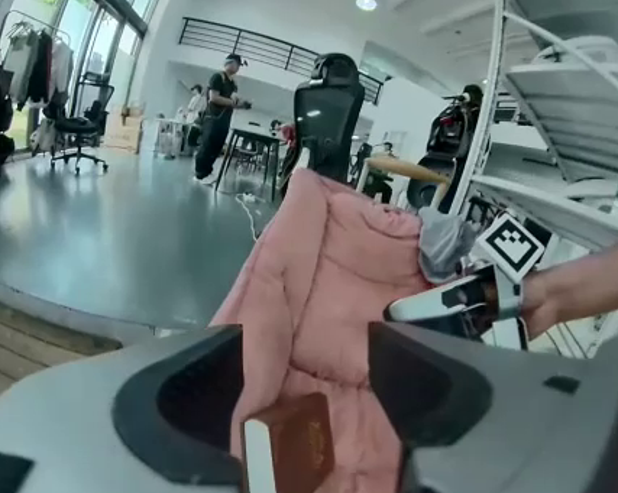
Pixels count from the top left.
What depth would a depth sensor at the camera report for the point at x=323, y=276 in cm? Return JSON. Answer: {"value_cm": 57.6}
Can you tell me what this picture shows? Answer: It's a view past a gripper's jaws of a brown book on a pink padded surface, in a bright, open workspace with office chairs, metal shelves, a clothes rack and people in the background.
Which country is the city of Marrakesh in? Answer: Marrakesh is in Morocco.
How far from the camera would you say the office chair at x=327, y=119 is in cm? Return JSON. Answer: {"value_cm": 103.6}
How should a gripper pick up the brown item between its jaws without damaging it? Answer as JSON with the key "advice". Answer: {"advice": "Hold the book closed across its covers with a gentle, even grip, and lift it slowly so the pages don't bend or fall open."}
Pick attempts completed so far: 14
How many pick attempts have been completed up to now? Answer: So far, 14 pick attempts have been completed.
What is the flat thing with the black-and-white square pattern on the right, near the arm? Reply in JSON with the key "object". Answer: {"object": "a printed fiducial marker"}
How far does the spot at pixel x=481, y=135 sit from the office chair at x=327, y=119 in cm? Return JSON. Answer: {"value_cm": 74.1}
